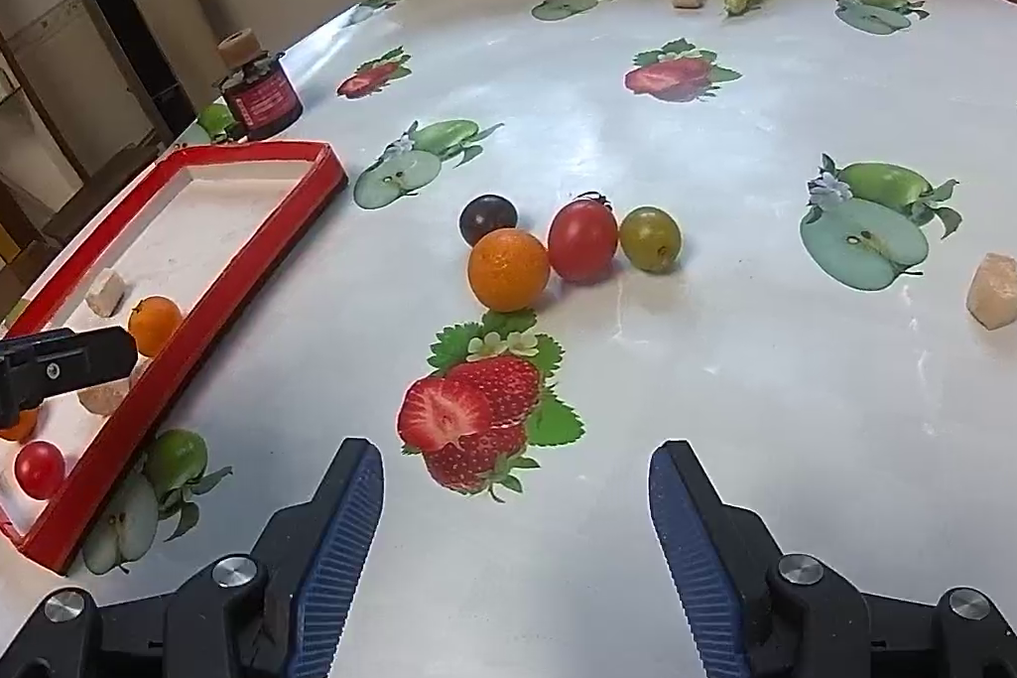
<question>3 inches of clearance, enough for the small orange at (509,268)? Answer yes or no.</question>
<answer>Yes</answer>
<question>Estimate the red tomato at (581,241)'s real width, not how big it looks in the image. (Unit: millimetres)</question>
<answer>29</answer>
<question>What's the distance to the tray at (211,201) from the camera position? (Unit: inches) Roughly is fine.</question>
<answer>17</answer>
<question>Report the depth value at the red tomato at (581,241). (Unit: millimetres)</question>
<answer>250</answer>
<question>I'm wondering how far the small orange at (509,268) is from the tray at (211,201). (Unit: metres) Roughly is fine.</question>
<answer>0.30</answer>
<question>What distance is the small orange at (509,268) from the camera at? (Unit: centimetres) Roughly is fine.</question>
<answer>25</answer>
